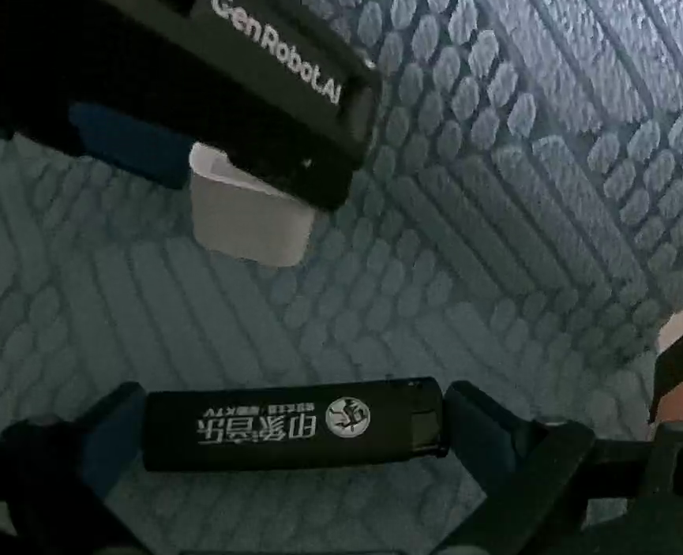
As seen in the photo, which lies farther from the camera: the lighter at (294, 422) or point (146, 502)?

Probably point (146, 502).

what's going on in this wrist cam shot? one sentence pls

A gripper is holding a black lighter with white Chinese lettering between its fingers above a textured blue-grey fabric, with part of another GenRobot.AI-branded device and a whitish piece at the top.

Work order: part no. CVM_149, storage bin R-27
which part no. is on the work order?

CVM_149

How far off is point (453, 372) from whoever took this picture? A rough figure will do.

Point (453, 372) sits about 8 in away.

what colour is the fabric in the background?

Blue-grey

